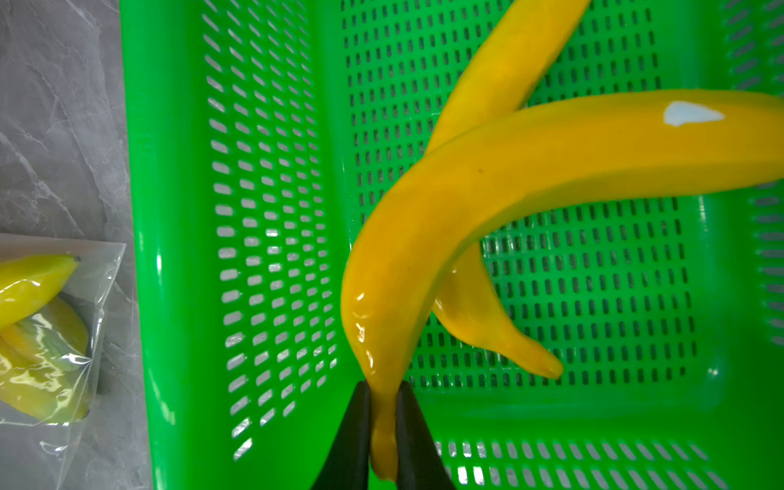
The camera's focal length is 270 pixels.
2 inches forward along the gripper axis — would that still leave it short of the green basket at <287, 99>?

yes

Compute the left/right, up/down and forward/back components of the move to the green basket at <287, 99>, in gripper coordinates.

Shift 2.0 inches left, 3.3 inches up and 3.8 inches forward.

